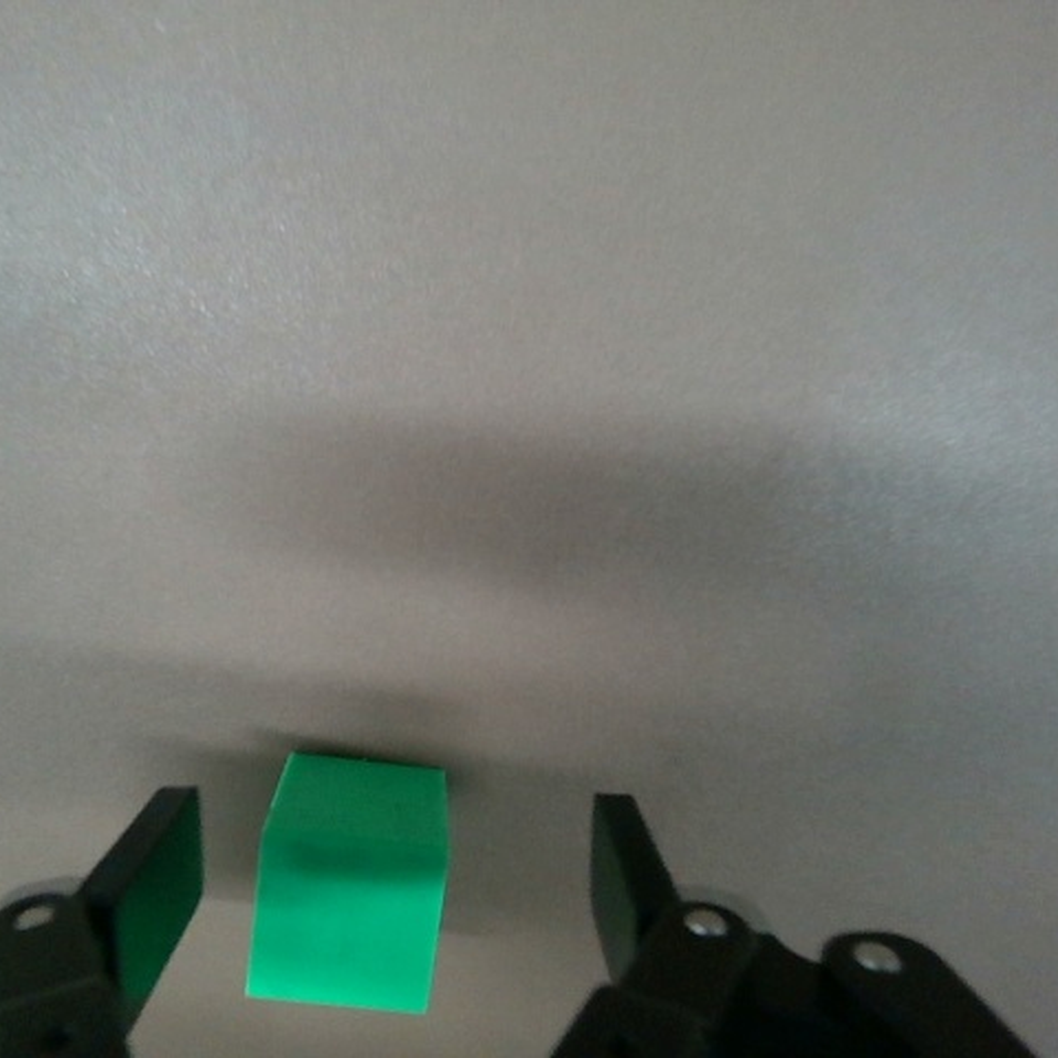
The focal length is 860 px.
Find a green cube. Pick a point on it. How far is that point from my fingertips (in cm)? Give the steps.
Where the fingertips would meet: at (396, 861), depth ≈ 16.4 cm
Green cube: at (349, 911), depth ≈ 14.6 cm
Forward = object depth − fingertip depth = 14.6 − 16.4 = -1.8 cm
Right of the fingertips ≈ -0.7 cm
Down from the fingertips ≈ 0.2 cm
Distance = √(forward² + right² + down²) = √((-1.8)² + (-0.7)² + 0.2²) = 1.9 cm
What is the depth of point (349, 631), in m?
0.18
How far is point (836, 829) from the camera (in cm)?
18.7
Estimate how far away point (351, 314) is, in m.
0.17
